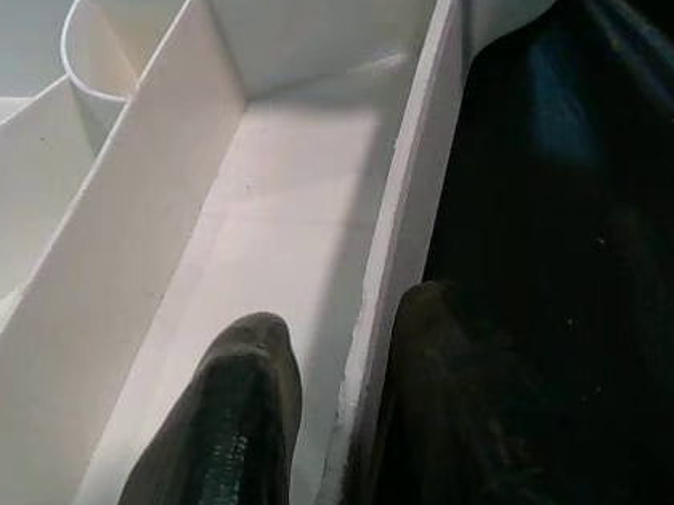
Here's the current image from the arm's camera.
### Please identify which of pixel [424, 225] and pixel [236, 348] is nearest the camera. Answer in JSON.
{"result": "pixel [236, 348]"}

### Which one is closer up, pixel [451, 242] or pixel [660, 417]? Answer in JSON.
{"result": "pixel [660, 417]"}

### how far pixel [451, 242] from pixel [315, 231]
(in centimetres) Round it. Answer in JSON.
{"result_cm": 3}

### Distance from pixel [647, 157] to pixel [660, 417]? (in centimetres) Round it. Answer in JSON.
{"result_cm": 6}

### Estimate the distance between the camera and pixel [647, 157]. (in centimetres) Round it. Answer in JSON.
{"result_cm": 15}

### what is distance of pixel [244, 255] to the camera
(in centimetres) Round it. Answer in JSON.
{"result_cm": 16}

### So how far away from us is pixel [315, 231] in this picture? (in centimetres) Round it. Answer in JSON.
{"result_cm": 16}

